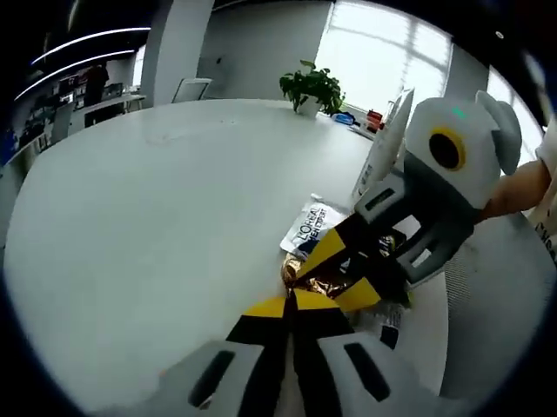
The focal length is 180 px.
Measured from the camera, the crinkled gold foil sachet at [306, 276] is 13.5 cm away.
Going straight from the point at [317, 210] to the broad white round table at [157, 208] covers 19.3 cm.
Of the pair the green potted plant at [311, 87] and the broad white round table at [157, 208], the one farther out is the green potted plant.
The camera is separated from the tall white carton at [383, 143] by 18.5 cm.
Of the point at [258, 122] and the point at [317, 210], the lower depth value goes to the point at [317, 210].
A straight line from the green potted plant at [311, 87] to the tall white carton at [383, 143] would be 81.8 cm long.
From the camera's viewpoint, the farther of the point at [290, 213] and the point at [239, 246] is the point at [290, 213].
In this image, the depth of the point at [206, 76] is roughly 245.2 cm.
